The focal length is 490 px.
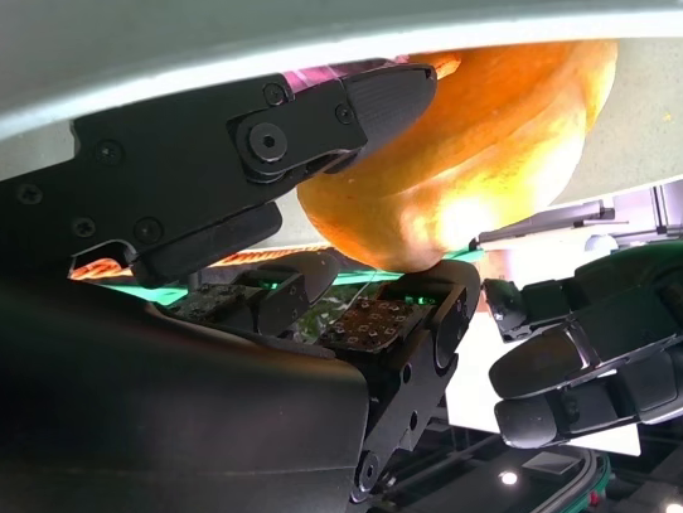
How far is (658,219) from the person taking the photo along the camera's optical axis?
6.691 feet

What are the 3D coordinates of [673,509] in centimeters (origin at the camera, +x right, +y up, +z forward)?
(240.2, -183.5, 344.0)

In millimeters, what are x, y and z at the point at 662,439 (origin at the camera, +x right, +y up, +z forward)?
(2904, -1658, 4296)

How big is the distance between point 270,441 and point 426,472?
508.2 centimetres

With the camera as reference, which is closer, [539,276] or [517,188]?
[517,188]

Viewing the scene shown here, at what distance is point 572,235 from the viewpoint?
75.43 inches

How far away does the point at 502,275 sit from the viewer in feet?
7.904

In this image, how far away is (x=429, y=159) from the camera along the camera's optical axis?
0.109m

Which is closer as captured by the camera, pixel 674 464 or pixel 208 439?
pixel 208 439

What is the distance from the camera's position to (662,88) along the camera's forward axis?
14.3 cm

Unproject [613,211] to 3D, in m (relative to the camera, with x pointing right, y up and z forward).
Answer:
(1.062, 0.177, 1.851)

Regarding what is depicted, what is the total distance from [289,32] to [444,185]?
0.076 metres

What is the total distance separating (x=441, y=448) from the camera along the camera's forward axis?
505.9 centimetres

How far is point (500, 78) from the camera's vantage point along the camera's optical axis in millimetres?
109

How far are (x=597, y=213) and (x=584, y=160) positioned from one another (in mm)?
1920

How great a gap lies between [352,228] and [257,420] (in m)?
0.062

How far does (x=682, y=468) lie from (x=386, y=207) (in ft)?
16.358

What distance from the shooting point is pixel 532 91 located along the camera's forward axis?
0.107 meters

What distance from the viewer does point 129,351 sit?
55 mm

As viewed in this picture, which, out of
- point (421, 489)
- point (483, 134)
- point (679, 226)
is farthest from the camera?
point (421, 489)

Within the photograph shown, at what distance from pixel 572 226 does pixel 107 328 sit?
2.033 m

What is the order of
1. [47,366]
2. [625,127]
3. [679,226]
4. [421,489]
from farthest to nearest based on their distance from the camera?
[421,489]
[679,226]
[625,127]
[47,366]

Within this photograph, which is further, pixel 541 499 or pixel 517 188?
pixel 541 499
